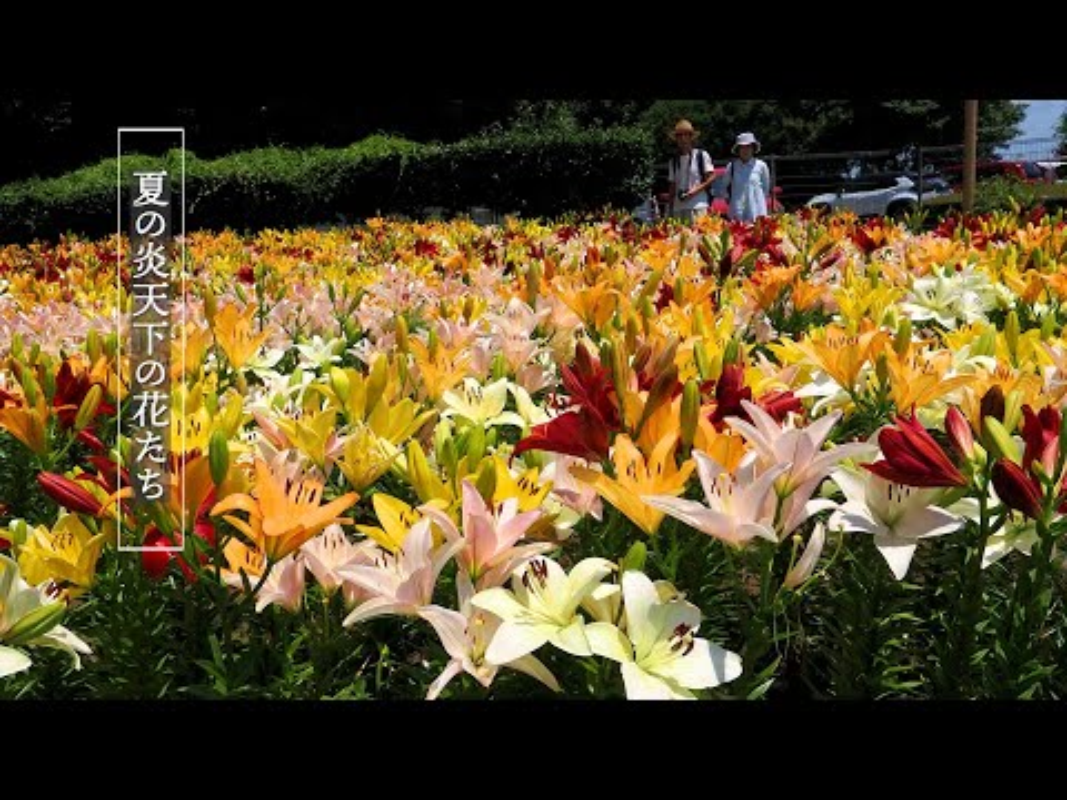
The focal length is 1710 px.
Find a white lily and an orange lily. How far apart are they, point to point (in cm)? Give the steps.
White lily: at (661, 645), depth ≈ 185.2 cm
Orange lily: at (283, 510), depth ≈ 191.6 cm
Offset across the image ≈ 44.2 cm
Depth offset = 191.6 - 185.2 = 6.4 cm
Total distance = √(offset across the image² + depth offset²) = √(44.2² + 6.4²) = 44.7 cm
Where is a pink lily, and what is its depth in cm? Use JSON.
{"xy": [728, 501], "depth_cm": 195.0}
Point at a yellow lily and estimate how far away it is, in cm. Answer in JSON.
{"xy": [639, 478], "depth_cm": 198.7}
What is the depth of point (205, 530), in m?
1.987
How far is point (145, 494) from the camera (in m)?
2.002
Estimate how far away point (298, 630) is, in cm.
205.7
